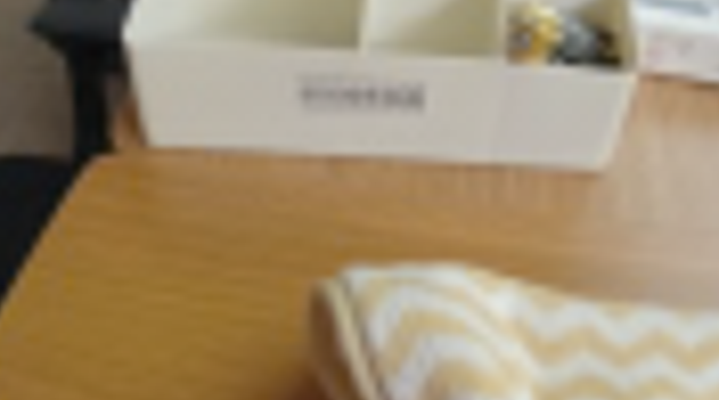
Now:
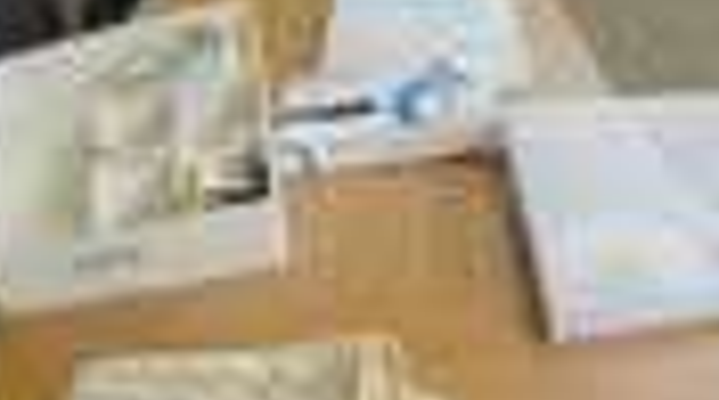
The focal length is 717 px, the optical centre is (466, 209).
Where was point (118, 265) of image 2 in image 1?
[374, 106]
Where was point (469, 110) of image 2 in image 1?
out of view
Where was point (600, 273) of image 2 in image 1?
out of view
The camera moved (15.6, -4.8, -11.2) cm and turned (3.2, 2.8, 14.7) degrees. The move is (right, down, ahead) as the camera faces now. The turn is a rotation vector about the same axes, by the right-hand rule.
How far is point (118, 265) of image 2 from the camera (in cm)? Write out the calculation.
In image 1: (374, 106)
Lens distortion: too large to triangulate
Depth ≈ 40.4 cm
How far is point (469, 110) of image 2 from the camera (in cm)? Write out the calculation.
In image 1: out of view, so can't triangulate
Depth ≈ 50.9 cm
